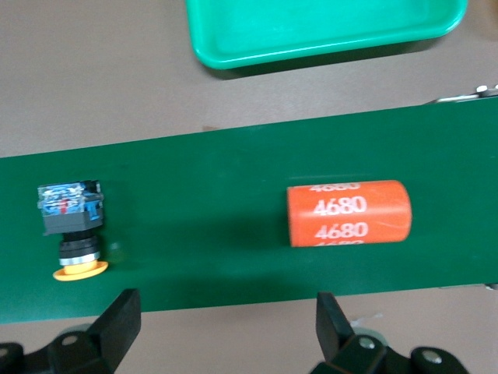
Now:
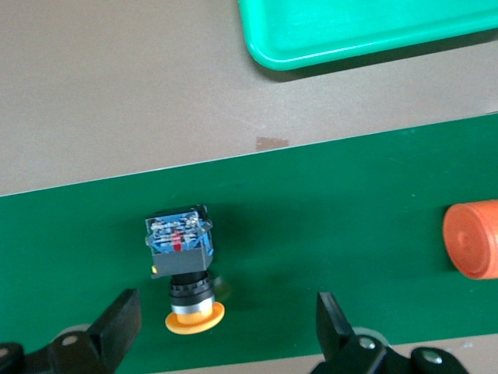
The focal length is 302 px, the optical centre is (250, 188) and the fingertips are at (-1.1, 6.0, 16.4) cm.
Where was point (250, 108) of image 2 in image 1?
[197, 101]
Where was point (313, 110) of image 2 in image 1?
[250, 104]
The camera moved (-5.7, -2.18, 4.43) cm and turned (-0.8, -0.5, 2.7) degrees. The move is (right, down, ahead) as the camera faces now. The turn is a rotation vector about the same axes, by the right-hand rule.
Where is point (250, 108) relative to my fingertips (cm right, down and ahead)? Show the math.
In image 1: (197, 101)
Lens distortion: small
Corrected for the turn = (197, 101) rotated by (0.8, 0.5, -2.7) degrees = (195, 99)
Disparity in x = 195 − 250 = -55 px
Pixels from centre = 195 − 250 = -55 px
Depth = (focal length × move right − pixels from centre × move ahead) / disparity = (302 × (-5.7) − (-55) × 4.43) / (-55) = (-1721.4 − (-243.65)) / (-55) = -1477.75 / (-55) = 26.9 cm
Right of the camera = (x − centre x) × depth / focal length = (250 − 250) × 26.9 / 302 = 0.0 cm
Down from the camera = (y − centre y) × depth / focal length = (108 − 188) × 26.9 / 302 = -7.1 cm
From the fingertips = (right, down, depth) − fingertips = (0.0, -7.1, 26.9) − (-1.1, 6.0, 16.4) = (1.1, -13.1, 10.5) cm
Between the fingers? no
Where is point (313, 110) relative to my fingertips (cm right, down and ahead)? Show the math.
In image 1: (250, 104)
Lens distortion: small
Corrected for the turn = (250, 104) rotated by (0.8, 0.5, -2.7) degrees = (249, 99)
Disparity in x = 249 − 313 = -64 px
Pixels from centre = 249 − 250 = -1 px
Depth = (focal length × move right − pixels from centre × move ahead) / disparity = (302 × (-5.7) − (-1) × 4.43) / (-64) = (-1721.4 − (-4.43)) / (-64) = -1716.97 / (-64) = 26.8 cm
Right of the camera = (x − centre x) × depth / focal length = (313 − 250) × 26.8 / 302 = 5.6 cm
Down from the camera = (y − centre y) × depth / focal length = (110 − 188) × 26.8 / 302 = -6.9 cm
From the fingertips = (right, down, depth) − fingertips = (5.6, -6.9, 26.8) − (-1.1, 6.0, 16.4) = (6.7, -12.9, 10.4) cm
Between the fingers? no
